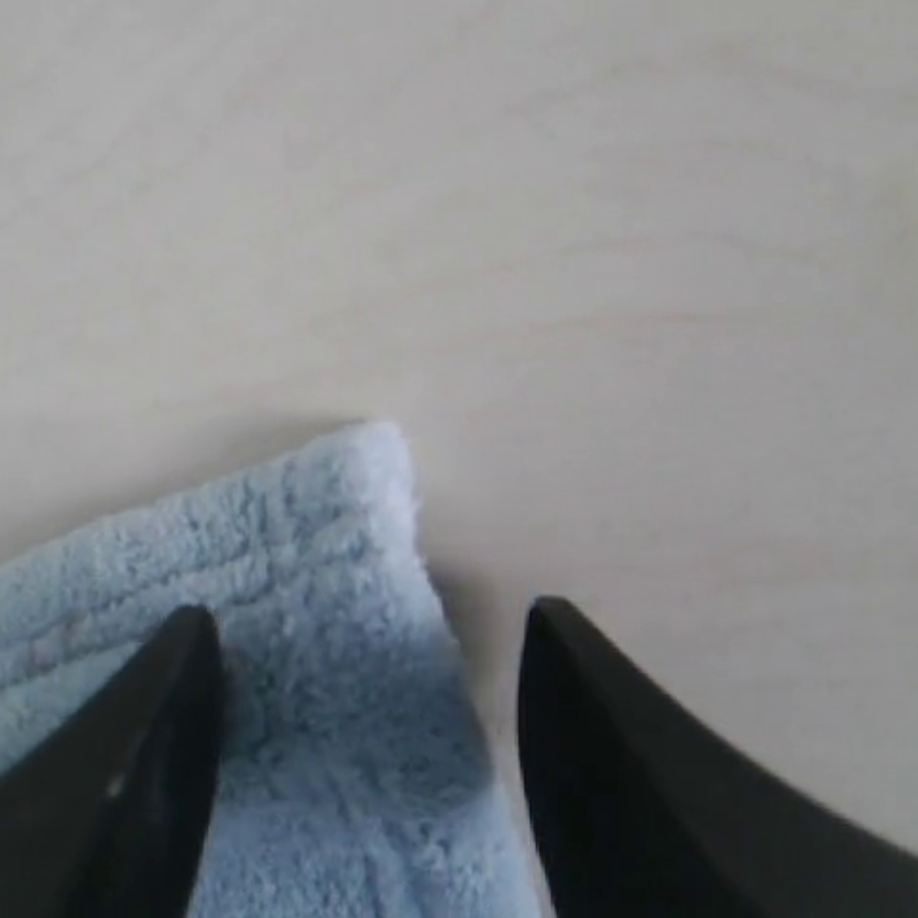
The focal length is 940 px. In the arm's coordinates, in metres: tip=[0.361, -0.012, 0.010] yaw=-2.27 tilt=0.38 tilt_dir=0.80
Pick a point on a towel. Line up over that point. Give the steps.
Towel: pixel (320, 576)
Spot straight below the gripper: (374, 664)
Gap right in the picture ≈ -0.009 m
Gap up in the picture ≈ 0.009 m
Picture right, in the arm's axes = (cos(yaw), sin(yaw)) = (cos(-2.27), sin(-2.27)) = (-0.644, -0.765)
Picture up, in the arm's axes = (-sin(yaw), cos(yaw)) = (0.765, -0.644)
Move = gap right × picture right + gap up × picture up = -0.009 × (-0.644, -0.765) + 0.009 × (0.765, -0.644) = (0.013, 0.001) m
Goal = tip + move = (0.361, -0.012) + (0.013, 0.001) = (0.374, -0.011) m
Distance to move = √(0.013² + 0.001²) = 0.013 m
Already lined up (within 0.02 m)? 0.013 < 0.02, so yes
